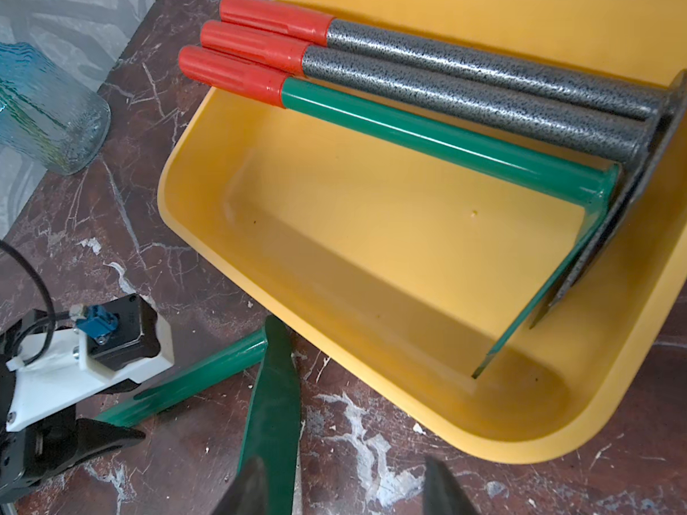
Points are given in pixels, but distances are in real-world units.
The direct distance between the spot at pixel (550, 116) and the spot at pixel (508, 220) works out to 0.067 meters.
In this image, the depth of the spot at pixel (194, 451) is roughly 0.318 meters.
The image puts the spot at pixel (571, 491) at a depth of 0.211 meters.
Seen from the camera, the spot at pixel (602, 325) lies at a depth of 0.223 meters.
